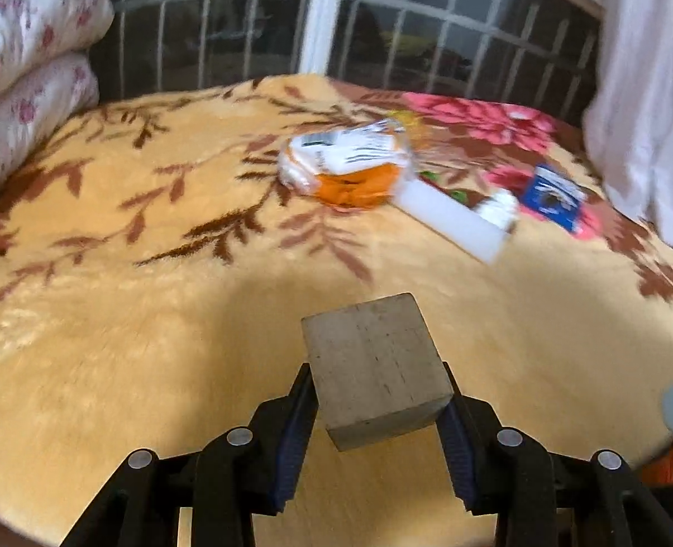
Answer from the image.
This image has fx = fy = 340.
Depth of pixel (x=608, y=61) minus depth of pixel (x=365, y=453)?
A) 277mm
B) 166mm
A

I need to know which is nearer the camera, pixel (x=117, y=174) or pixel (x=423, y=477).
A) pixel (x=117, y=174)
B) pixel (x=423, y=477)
B

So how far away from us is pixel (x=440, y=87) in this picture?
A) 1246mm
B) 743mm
B

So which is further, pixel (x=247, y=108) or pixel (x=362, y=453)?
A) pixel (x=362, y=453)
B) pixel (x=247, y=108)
B

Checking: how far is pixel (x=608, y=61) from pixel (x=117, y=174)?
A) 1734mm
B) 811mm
B

